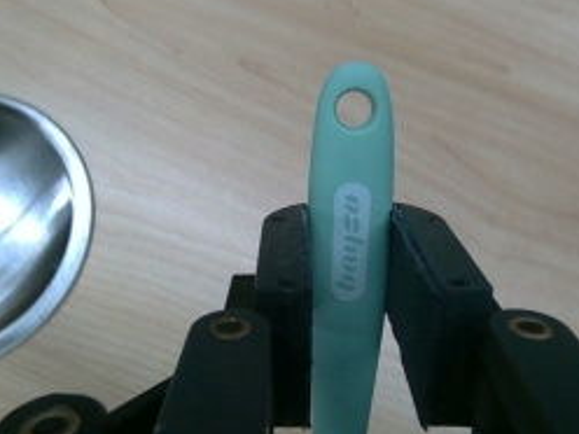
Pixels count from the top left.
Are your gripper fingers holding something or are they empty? Holding a teal handle.
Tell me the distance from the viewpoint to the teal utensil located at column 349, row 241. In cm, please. 9.8 cm
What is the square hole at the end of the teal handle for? The hole is round, not square; probably for hanging it.
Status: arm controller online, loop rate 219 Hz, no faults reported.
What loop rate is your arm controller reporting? 219 Hz
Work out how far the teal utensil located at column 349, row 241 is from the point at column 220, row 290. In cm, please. 16.4 cm
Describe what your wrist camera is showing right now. My two dark gripper fingers are closed around a teal handle that has a round hole near its end and a pale label on it. Below is a light wood-grain surface, and part of a round, shiny metal container shows at the left edge.
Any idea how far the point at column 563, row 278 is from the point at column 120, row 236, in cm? 22.6 cm
